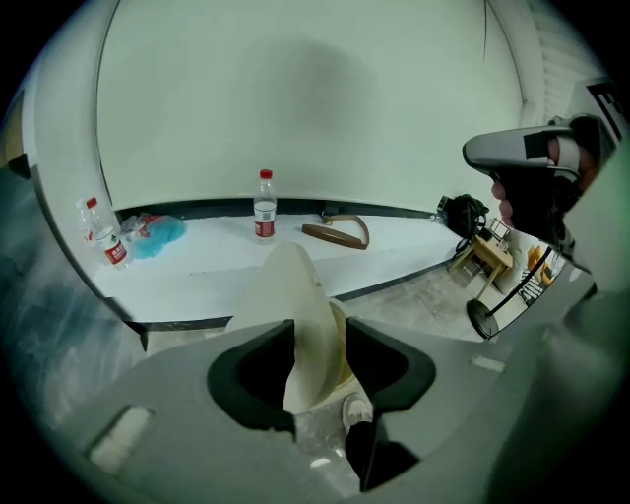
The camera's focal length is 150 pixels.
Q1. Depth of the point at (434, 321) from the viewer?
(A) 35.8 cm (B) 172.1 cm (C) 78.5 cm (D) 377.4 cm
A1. C

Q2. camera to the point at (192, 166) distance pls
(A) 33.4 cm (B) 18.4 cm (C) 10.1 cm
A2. A

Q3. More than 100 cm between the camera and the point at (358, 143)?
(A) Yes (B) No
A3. B

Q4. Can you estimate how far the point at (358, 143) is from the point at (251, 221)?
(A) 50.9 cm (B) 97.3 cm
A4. A

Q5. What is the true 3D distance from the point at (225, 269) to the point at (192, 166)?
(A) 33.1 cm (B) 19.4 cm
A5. A

